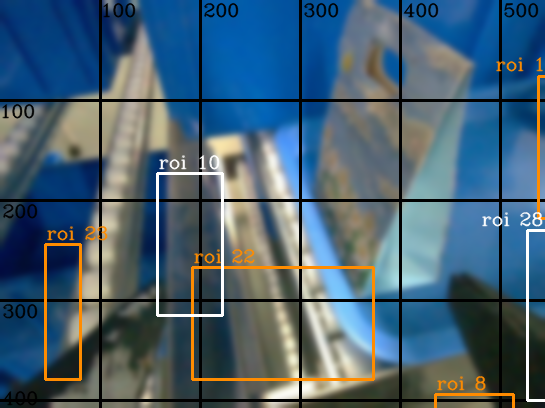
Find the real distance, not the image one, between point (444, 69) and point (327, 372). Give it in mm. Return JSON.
{"result_mm": 174}

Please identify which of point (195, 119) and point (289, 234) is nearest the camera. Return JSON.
{"result": "point (289, 234)"}

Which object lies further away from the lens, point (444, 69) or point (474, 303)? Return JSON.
{"result": "point (444, 69)"}

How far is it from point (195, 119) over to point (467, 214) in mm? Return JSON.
{"result_mm": 266}

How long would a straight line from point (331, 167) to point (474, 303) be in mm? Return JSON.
{"result_mm": 181}

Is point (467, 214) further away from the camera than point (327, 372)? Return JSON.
{"result": true}

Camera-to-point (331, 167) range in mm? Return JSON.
{"result_mm": 261}

